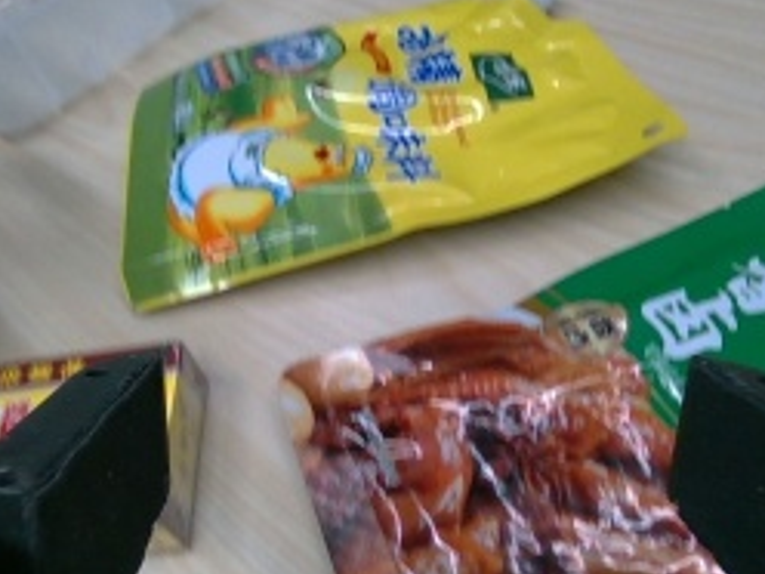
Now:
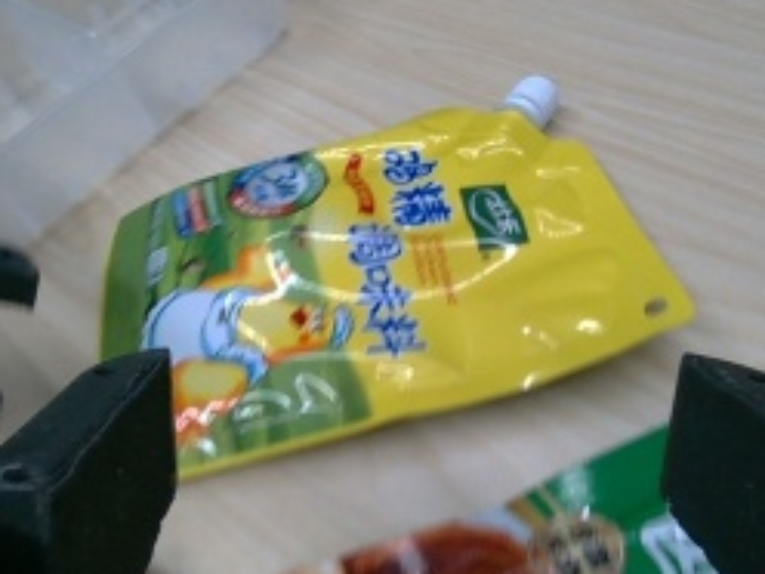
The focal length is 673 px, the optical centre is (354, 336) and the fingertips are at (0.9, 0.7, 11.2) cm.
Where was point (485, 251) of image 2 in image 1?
[494, 102]
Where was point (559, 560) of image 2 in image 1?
[569, 332]
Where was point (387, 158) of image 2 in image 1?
[400, 33]
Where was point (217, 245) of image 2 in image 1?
[242, 97]
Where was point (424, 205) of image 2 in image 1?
[436, 66]
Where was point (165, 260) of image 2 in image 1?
[191, 112]
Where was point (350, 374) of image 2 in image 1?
[370, 197]
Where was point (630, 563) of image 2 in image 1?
[632, 332]
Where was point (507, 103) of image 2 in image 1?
out of view
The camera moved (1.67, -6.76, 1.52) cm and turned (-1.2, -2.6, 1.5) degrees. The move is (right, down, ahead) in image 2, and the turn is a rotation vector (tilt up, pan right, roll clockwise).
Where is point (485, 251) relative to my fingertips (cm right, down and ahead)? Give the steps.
Same point in image 1: (494, 102)
Lens distortion: small
With the camera's turn undone = (494, 102) rotated by (1.2, 2.6, -1.5) degrees = (521, 79)
Parallax in y = 79 - 251 = -172 px
Pixels from centre = 79 - 336 = -257 px
Depth = (focal length × move down - pixels from centre × move ahead) / parallax = (673 × (-6.76) - (-257) × 1.52) / (-172) = (-4549.48 - (-390.64)) / (-172) = -4158.84 / (-172) = 24.2 cm
Right of the camera = (x - centre x) × depth / focal length = (485 - 354) × 24.2 / 673 = 4.7 cm
Down from the camera = (y - centre y) × depth / focal length = (251 - 336) × 24.2 / 673 = -3.1 cm
Offset = (right, down, depth) - fingertips = (4.7, -3.1, 24.2) - (0.9, 0.7, 11.2) = (3.8, -3.8, 13.0) cm
If I closed now, would that point be between the fingertips? no
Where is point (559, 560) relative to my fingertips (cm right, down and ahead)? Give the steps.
Same point in image 1: (569, 332)
Lens distortion: small
With the camera's turn undone = (569, 332) rotated by (1.2, 2.6, -1.5) degrees = (603, 312)
Parallax in y = 312 - 560 = -248 px
Pixels from centre = 312 - 336 = -24 px
Depth = (focal length × move down - pixels from centre × move ahead) / parallax = (673 × (-6.76) - (-24) × 1.52) / (-248) = (-4549.48 - (-36.48)) / (-248) = -4513 / (-248) = 18.2 cm
Right of the camera = (x - centre x) × depth / focal length = (559 - 354) × 18.2 / 673 = 5.5 cm
Down from the camera = (y - centre y) × depth / focal length = (560 - 336) × 18.2 / 673 = 6.1 cm
Offset = (right, down, depth) - fingertips = (5.5, 6.1, 18.2) - (0.9, 0.7, 11.2) = (4.6, 5.4, 7.0) cm
If I closed now, would that point be between the fingertips? no
